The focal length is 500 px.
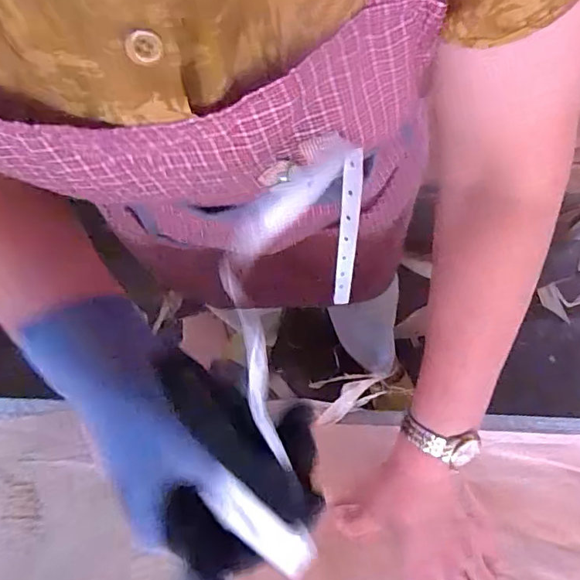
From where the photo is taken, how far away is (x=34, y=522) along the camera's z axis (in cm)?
46.9

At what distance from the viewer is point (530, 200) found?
281mm

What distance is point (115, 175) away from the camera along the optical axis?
0.851 feet

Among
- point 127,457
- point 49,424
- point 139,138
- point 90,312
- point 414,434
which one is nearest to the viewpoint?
point 139,138

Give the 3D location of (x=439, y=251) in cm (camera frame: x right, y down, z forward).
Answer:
(10.9, -2.9, 34.7)

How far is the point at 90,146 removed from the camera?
229 millimetres

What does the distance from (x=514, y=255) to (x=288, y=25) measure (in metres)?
0.194

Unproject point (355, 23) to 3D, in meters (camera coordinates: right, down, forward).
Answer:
(0.028, -0.114, 0.200)

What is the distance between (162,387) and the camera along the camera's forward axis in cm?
27.0

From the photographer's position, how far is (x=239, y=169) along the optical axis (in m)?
0.256

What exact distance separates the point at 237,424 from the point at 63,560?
281 mm

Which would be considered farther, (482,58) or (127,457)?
(127,457)

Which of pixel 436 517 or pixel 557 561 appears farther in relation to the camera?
pixel 557 561

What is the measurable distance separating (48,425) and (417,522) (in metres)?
0.357

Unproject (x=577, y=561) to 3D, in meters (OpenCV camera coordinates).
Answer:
(0.254, 0.237, 0.431)

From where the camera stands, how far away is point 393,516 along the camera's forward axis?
38.9 cm

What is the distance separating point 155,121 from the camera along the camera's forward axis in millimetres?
206

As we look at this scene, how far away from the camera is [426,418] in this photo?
355 mm

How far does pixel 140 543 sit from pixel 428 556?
0.227 metres

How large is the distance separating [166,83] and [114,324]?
0.164 m

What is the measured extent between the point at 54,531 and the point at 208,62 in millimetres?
431

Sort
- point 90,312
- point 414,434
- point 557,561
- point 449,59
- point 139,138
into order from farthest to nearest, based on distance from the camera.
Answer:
point 557,561, point 414,434, point 90,312, point 449,59, point 139,138
